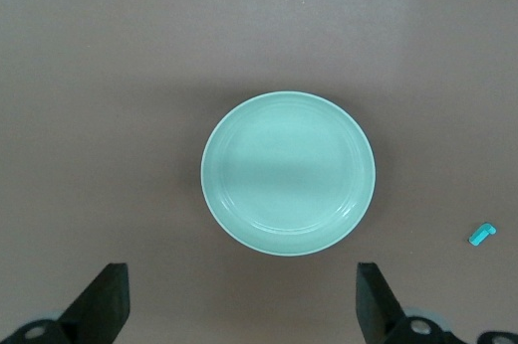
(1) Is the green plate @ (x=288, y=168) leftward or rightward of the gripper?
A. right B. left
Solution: A. right
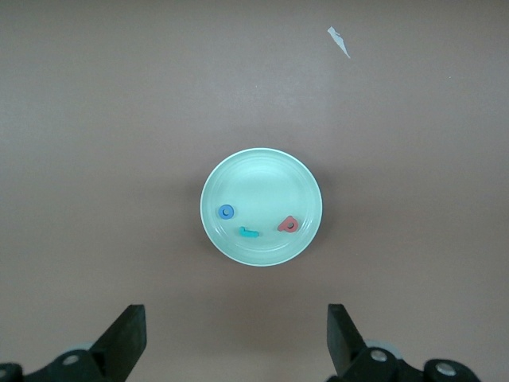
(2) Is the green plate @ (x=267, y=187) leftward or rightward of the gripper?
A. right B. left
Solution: A. right
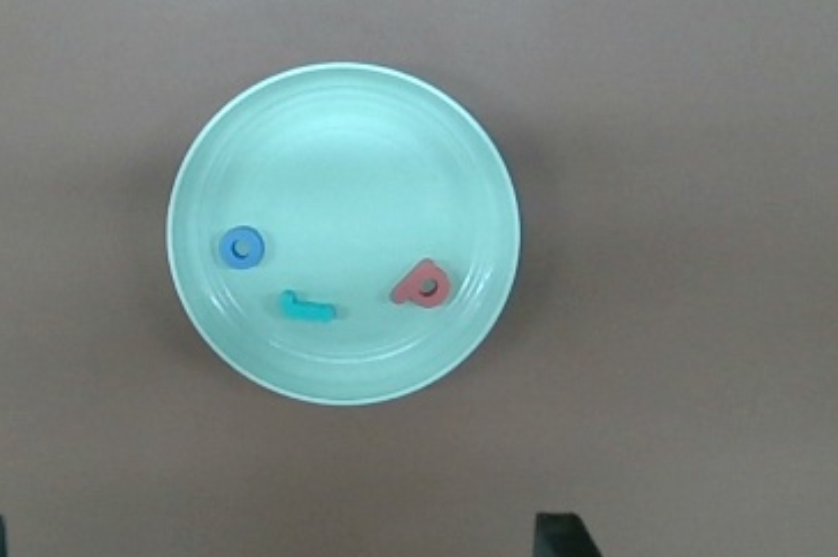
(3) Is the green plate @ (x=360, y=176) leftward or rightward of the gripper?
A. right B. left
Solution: A. right
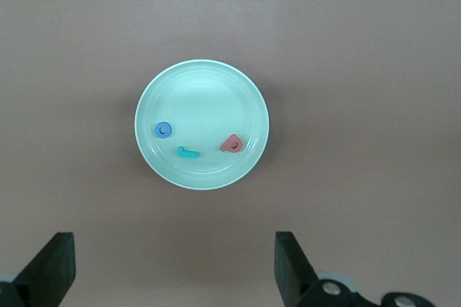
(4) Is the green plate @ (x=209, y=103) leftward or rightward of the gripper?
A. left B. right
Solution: B. right
